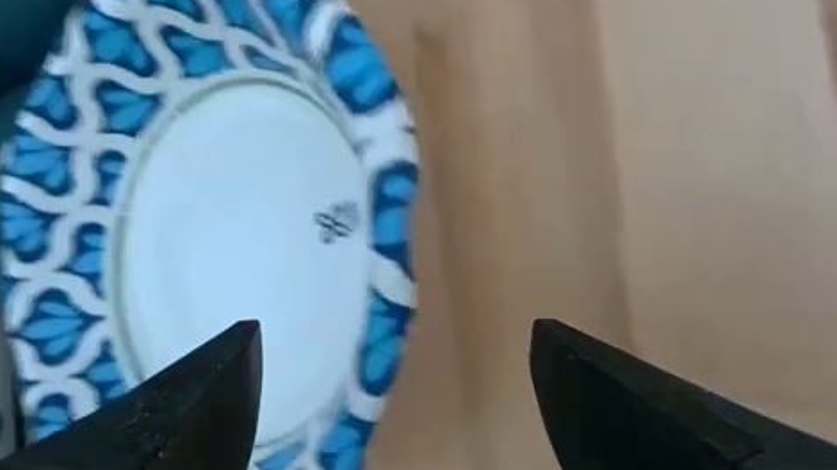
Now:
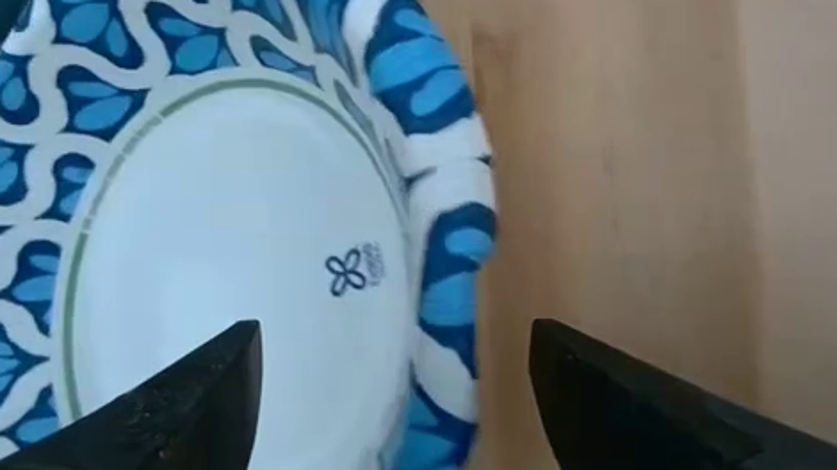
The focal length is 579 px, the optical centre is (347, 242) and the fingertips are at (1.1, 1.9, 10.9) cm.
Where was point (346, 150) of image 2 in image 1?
[323, 128]
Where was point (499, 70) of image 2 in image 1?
[436, 59]
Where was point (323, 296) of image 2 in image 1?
[314, 244]
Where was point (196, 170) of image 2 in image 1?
[212, 157]
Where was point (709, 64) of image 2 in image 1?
[582, 50]
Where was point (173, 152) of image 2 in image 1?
[192, 141]
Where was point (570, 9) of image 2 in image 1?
[484, 9]
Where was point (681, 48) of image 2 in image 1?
[562, 38]
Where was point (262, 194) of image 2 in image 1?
[265, 172]
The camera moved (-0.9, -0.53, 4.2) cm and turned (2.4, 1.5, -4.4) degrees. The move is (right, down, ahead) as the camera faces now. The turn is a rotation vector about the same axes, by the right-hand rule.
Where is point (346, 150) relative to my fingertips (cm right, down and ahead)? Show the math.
In image 1: (323, 128)
Lens distortion: small
Without the rotation = (323, 128) rotated by (-2.4, -1.5, 4.4) degrees = (316, 151)
Disparity in x = 316 - 346 = -30 px
Pixels from centre = 316 - 347 = -31 px
Depth = (focal length · move right - pixels from centre · move ahead) / disparity = (579 · (-0.9) - (-31) · 4.2) / (-30) = (-521.1 - (-130.2)) / (-30) = -390.9 / (-30) = 13.0 cm
Right of the camera = (x - centre x) · depth / focal length = (346 - 347) · 13.0 / 579 = 0.0 cm
Down from the camera = (y - centre y) · depth / focal length = (150 - 242) · 13.0 / 579 = -2.1 cm
From the fingertips = (right, down, depth) - fingertips = (0.0, -2.1, 13.0) - (1.1, 1.9, 10.9) = (-1.1, -4.0, 2.1) cm
Is that point where the fingertips would close? no
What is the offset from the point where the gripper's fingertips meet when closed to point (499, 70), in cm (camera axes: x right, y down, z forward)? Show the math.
In image 1: (436, 59)
Lens distortion: small
Without the rotation = (436, 59) rotated by (-2.4, -1.5, 4.4) degrees = (432, 93)
Disparity in x = 432 - 499 = -67 px
Pixels from centre = 432 - 347 = 85 px
Depth = (focal length · move right - pixels from centre · move ahead) / disparity = (579 · (-0.9) - 85 · 4.2) / (-67) = (-521.1 - 357) / (-67) = -878.1 / (-67) = 13.1 cm
Right of the camera = (x - centre x) · depth / focal length = (499 - 347) · 13.1 / 579 = 3.4 cm
Down from the camera = (y - centre y) · depth / focal length = (70 - 242) · 13.1 / 579 = -3.9 cm
From the fingertips = (right, down, depth) - fingertips = (3.4, -3.9, 13.1) - (1.1, 1.9, 10.9) = (2.3, -5.8, 2.2) cm
Is that point where the fingertips would close? no
